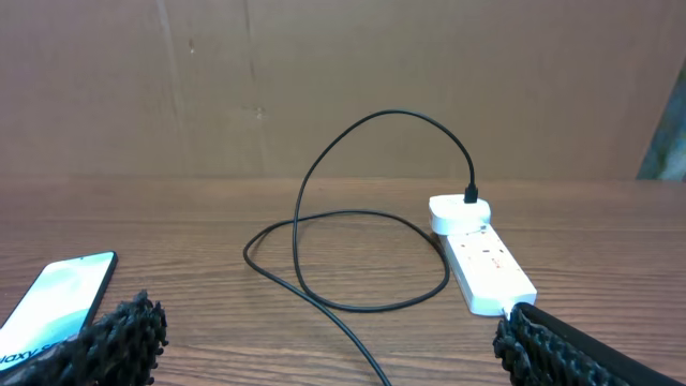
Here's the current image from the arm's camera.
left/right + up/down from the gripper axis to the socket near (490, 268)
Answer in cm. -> right by 15.4, then down by 14.9
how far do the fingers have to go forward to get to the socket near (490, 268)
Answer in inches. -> 8.7
